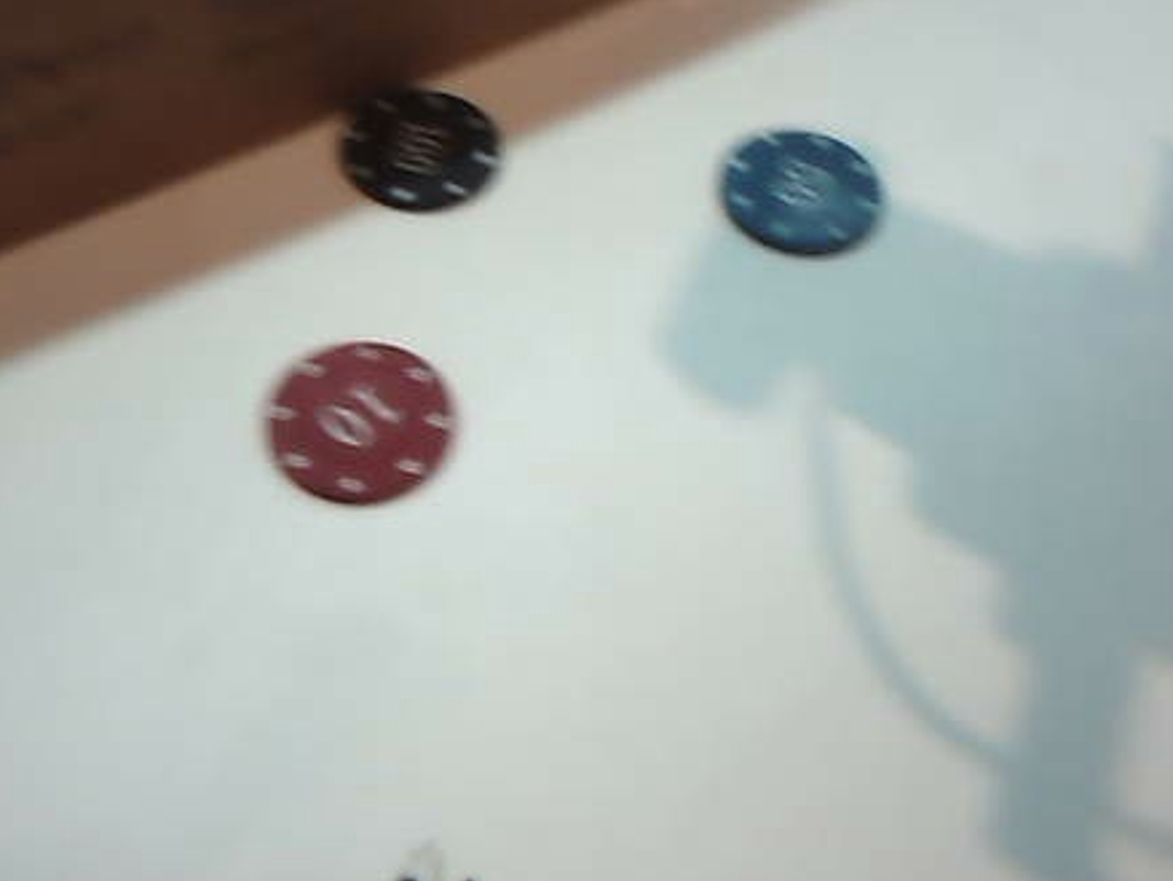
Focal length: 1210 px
If the blue chip near x=804, y=194 and the red chip near x=357, y=416 swapped places, which way would the blue chip near x=804, y=194 have to move across the image, right or left?
a. right b. left
Answer: b
Compared with the red chip near x=357, y=416, does the black chip near x=416, y=145 have more room between it and the photo's bottom edge?
a. no b. yes
Answer: b
Suppose the blue chip near x=804, y=194 is to be moved into the black chip near x=416, y=145's column of the photo. Is the needed shift toward the left?
a. yes b. no
Answer: a
